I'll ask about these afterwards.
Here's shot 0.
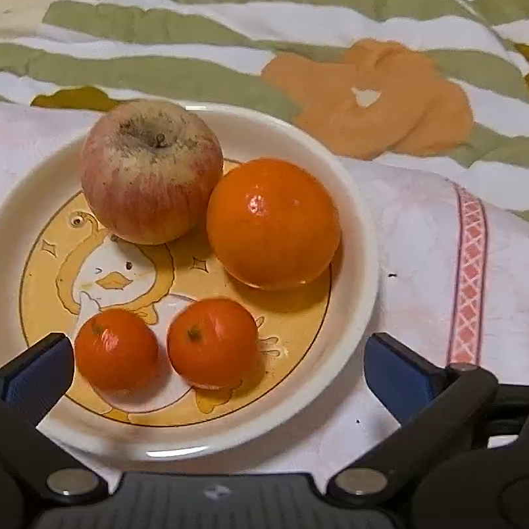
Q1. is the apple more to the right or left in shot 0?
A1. Left.

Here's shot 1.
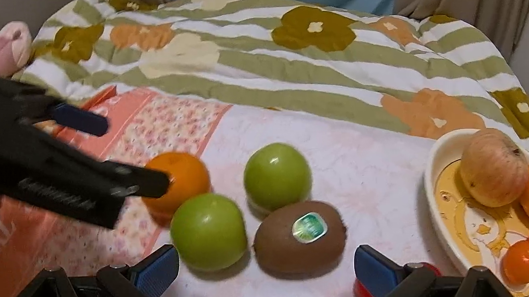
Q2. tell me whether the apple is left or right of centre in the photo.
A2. Right.

